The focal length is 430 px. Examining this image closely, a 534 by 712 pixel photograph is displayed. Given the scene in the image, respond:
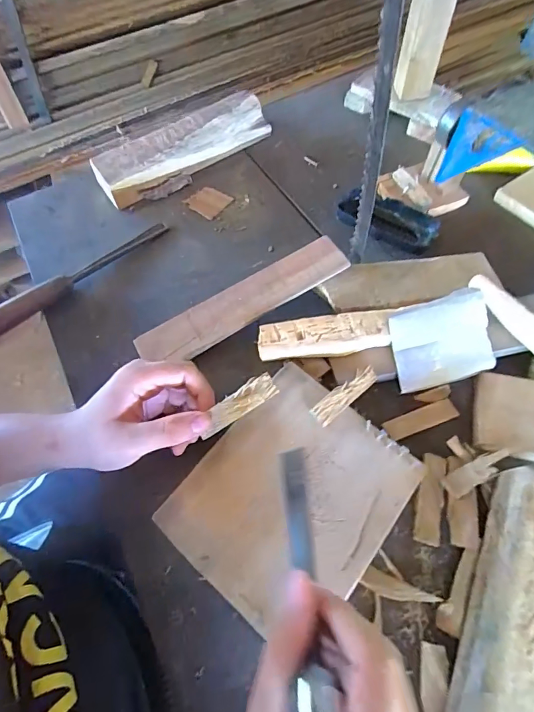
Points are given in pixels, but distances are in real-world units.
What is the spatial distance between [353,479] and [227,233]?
1.030 ft

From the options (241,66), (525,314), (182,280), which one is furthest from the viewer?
(241,66)

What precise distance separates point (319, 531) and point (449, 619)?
0.10 metres

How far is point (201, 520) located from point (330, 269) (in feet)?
0.86

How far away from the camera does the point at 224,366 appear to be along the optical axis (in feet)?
1.45

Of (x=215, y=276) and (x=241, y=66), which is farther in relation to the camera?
(x=241, y=66)

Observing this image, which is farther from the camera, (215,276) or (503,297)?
(215,276)

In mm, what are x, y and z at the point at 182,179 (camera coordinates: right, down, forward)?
(-113, -236, 538)

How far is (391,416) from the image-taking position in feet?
1.32

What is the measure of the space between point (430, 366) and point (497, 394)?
61 mm

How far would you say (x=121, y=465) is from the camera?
0.34m

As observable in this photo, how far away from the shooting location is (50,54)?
3.516 ft

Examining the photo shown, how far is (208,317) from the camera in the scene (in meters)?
0.43

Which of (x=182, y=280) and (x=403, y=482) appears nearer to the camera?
(x=403, y=482)

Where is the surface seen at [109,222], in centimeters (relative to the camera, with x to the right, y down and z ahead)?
(-20.1, -17.0, 51.1)

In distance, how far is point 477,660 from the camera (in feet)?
0.98

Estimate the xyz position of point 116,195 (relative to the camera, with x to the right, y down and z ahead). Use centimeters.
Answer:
(-19.2, -20.4, 50.8)

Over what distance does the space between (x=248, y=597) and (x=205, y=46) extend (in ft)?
4.59

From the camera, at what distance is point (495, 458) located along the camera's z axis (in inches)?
14.43

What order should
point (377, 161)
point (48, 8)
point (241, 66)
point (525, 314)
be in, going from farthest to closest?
point (241, 66) > point (48, 8) > point (525, 314) > point (377, 161)

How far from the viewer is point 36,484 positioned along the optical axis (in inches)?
21.47

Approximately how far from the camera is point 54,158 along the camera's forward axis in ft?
3.74

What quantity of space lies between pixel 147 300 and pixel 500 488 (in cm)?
36.5
